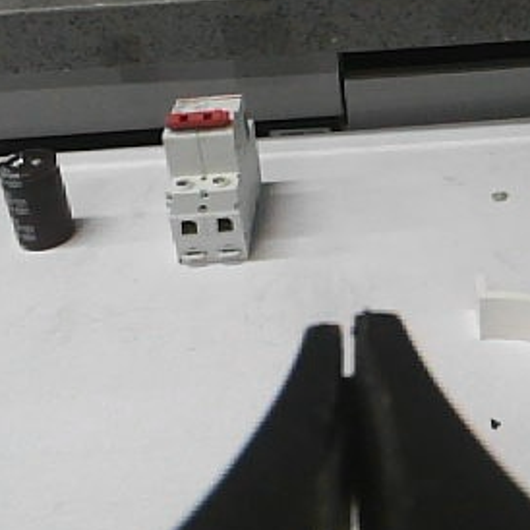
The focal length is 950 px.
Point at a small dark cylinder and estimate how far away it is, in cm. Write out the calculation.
Pixel: (33, 200)
Opposite edges: (22, 151), (51, 247)
Span in pixels = sqrt((51 - 22)^2 + (247 - 151)^2) = 100 px
Real span: about 5.3 cm
Distance = focal length * real span / span in pixels = 950 * 5.3 / 100 = 50.4 cm
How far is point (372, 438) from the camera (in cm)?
8.9
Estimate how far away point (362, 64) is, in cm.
59.1
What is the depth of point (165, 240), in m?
0.497
